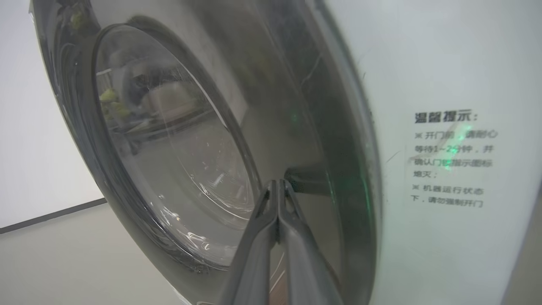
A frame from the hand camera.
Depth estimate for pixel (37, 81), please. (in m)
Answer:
0.964 meters.
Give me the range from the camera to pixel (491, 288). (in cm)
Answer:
7.9 centimeters.
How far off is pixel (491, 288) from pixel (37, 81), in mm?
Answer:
1576 millimeters.
